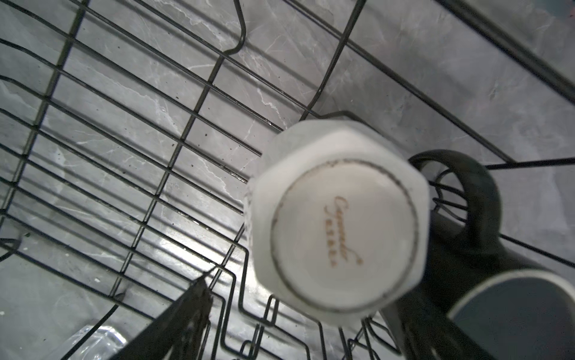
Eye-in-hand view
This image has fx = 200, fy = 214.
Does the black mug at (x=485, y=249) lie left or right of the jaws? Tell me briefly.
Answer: Right, I think.
